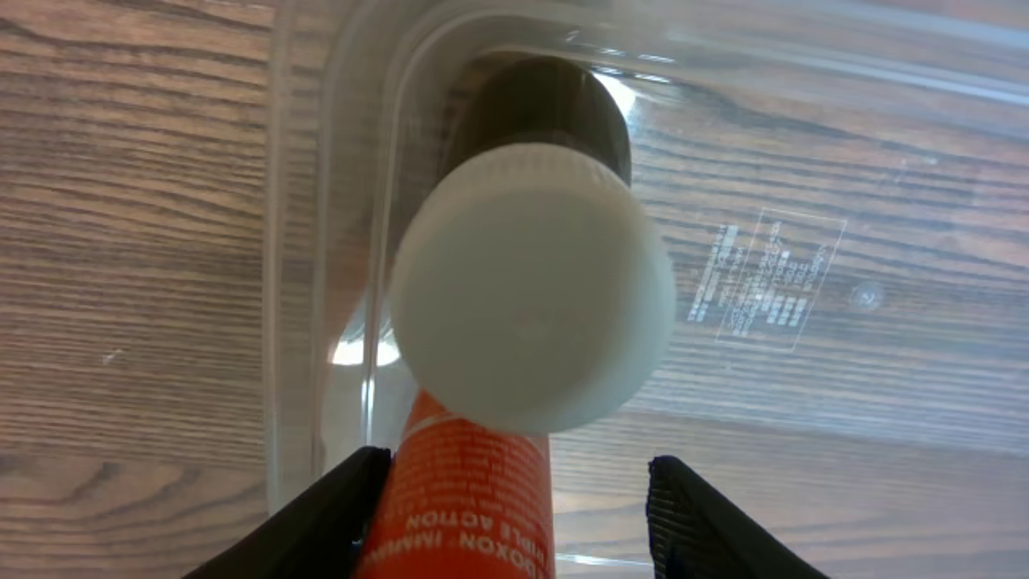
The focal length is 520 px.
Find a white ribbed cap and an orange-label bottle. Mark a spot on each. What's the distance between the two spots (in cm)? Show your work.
White ribbed cap: pixel (534, 288), depth ≈ 5.2 cm
Orange-label bottle: pixel (462, 525), depth ≈ 6.9 cm
Gap across the image ≈ 3.3 cm
Depth gap = 6.9 - 5.2 = 1.7 cm
Distance = sqrt(gap across the image^2 + depth gap^2) = sqrt(3.3^2 + 1.7^2) = 3.7 cm
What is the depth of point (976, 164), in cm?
16.2
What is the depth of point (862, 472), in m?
0.209
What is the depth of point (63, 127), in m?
0.151
